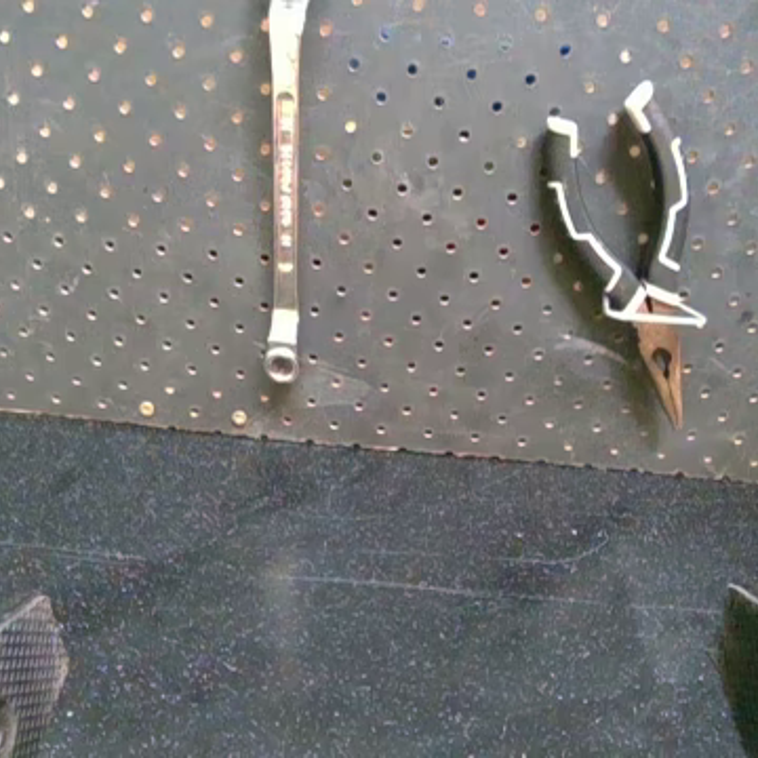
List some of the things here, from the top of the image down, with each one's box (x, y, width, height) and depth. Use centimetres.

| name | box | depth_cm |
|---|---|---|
| silver wrench | [263, 0, 47, 383] | 33.2 |
| needle nose pliers | [545, 80, 160, 347] | 32.0 |

